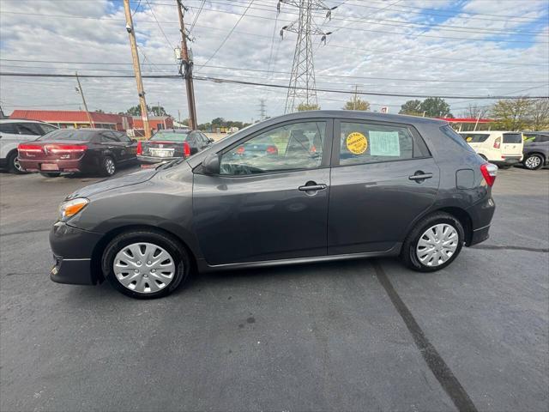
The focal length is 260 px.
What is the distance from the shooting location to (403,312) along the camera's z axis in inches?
89.1

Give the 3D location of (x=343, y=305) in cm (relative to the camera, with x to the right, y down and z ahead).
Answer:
(62, 90, 234)

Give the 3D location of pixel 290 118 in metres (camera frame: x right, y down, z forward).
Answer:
(0.15, -0.82, 2.43)

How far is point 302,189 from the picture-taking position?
2293 millimetres

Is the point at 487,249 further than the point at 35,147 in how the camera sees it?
No

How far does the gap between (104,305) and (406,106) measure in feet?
304

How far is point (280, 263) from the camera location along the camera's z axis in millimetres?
2512

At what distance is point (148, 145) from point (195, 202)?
642cm

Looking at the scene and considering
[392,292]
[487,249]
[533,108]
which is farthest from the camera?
[533,108]

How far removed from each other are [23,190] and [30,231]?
12.1 feet

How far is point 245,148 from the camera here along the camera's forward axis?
2355 mm

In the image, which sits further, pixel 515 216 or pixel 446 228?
pixel 515 216

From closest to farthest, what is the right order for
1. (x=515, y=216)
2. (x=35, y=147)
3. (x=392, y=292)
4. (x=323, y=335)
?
(x=323, y=335)
(x=392, y=292)
(x=515, y=216)
(x=35, y=147)

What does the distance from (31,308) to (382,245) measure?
3350 mm

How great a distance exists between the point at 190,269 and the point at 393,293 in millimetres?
1986

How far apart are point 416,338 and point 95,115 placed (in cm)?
7252

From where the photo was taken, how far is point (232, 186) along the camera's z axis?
2.25 metres

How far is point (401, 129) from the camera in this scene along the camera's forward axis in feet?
8.51

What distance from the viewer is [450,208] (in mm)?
2715

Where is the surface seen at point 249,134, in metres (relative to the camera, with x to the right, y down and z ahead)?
(-0.23, -0.65, 2.34)

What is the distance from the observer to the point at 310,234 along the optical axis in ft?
8.03

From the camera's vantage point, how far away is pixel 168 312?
2277 millimetres

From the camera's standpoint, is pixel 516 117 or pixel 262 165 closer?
pixel 262 165
